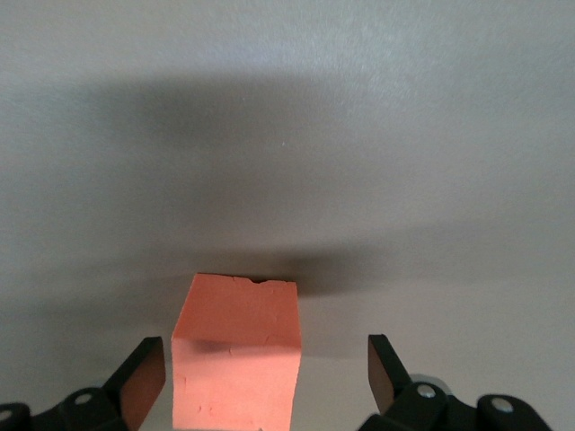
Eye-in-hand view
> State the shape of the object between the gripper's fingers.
Roughly a cube or rectangular block.
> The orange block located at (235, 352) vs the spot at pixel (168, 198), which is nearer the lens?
The orange block located at (235, 352).
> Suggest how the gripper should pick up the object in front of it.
Close the fingers on its left and right sides.
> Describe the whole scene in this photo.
An orange block with a slightly chipped top edge sits on a plain, smooth grey surface. Two black gripper fingers reach in from the bottom of the view, one on each side of it. Soft, blurry shadows spread across the surface beyond it.
